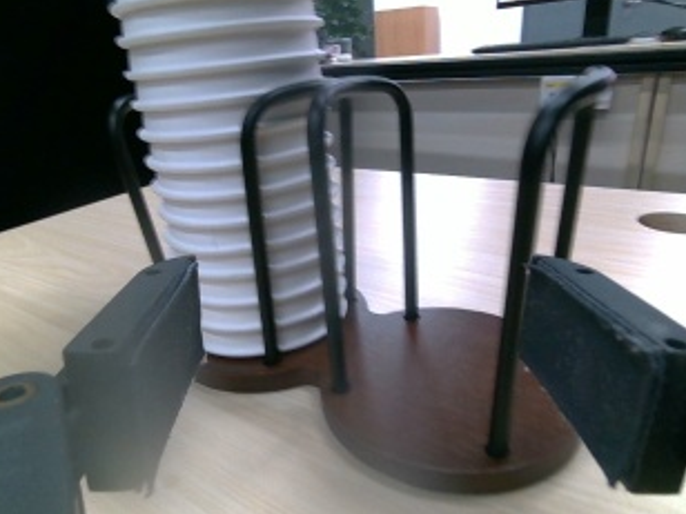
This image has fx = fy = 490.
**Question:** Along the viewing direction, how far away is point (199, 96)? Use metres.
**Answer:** 0.177 m

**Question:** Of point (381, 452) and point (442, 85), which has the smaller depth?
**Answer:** Point (381, 452)

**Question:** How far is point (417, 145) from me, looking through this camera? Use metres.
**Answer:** 1.631 m

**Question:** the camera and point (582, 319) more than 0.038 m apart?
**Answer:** Yep

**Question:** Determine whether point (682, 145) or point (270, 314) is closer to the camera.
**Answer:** Point (270, 314)

